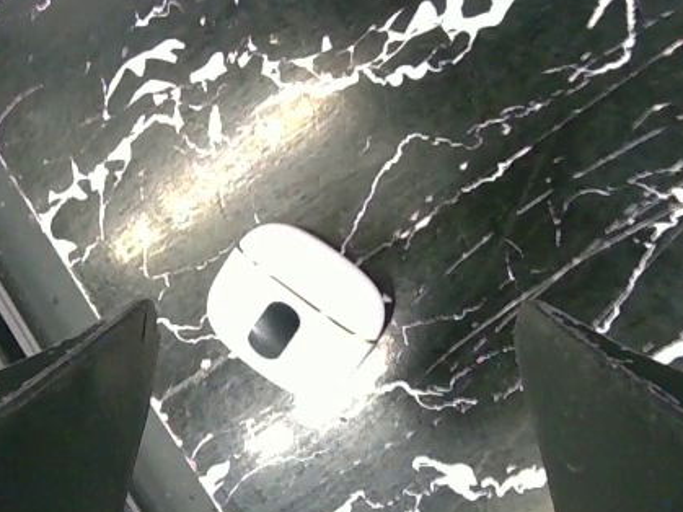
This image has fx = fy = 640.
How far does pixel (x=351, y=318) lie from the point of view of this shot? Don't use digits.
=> nineteen centimetres
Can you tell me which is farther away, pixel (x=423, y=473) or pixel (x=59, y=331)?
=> pixel (x=59, y=331)
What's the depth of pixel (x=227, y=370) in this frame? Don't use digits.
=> twenty-three centimetres
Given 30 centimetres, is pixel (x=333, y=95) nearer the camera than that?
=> yes
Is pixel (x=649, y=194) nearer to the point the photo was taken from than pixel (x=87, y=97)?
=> yes
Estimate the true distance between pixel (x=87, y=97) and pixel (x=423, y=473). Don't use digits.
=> eighteen centimetres
